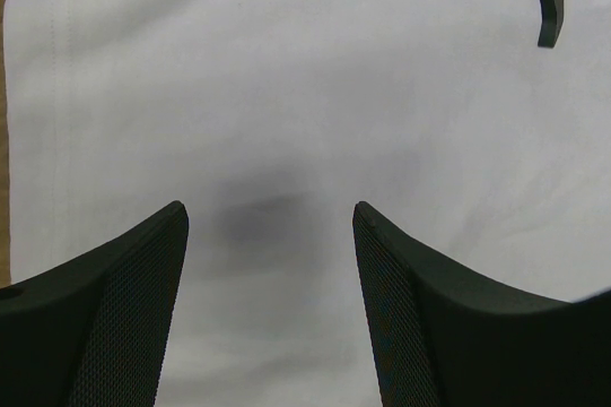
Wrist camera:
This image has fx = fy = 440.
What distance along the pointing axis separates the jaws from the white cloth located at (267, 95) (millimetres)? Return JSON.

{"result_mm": 52}

